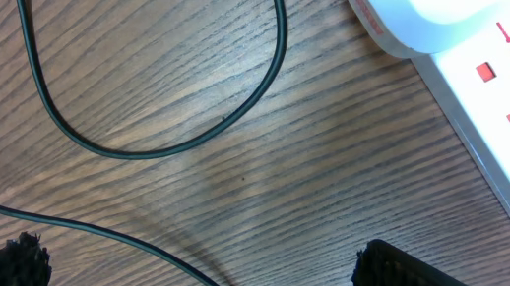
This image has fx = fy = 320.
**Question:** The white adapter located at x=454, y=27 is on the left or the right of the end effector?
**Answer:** Right.

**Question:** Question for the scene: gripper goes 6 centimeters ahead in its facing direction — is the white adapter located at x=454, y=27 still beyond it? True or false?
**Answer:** False.

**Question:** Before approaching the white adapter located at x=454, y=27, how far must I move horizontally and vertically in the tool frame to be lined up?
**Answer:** Right 7.4 centimeters, up 6.2 centimeters.

